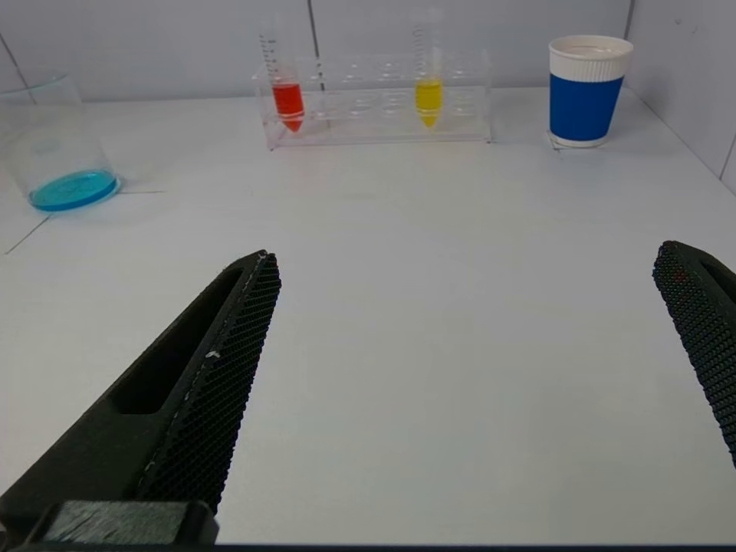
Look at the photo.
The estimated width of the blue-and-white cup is 6 cm.
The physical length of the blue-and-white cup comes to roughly 11 cm.
